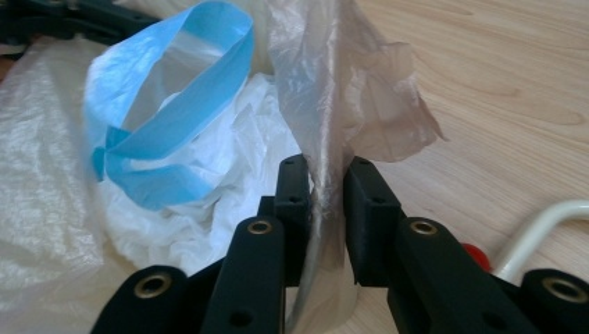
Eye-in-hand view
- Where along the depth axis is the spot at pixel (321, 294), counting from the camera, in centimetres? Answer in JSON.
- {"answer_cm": 8.8}
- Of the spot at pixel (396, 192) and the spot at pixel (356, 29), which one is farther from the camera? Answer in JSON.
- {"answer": "spot at pixel (396, 192)"}
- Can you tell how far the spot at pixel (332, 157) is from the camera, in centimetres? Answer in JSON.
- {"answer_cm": 8.7}
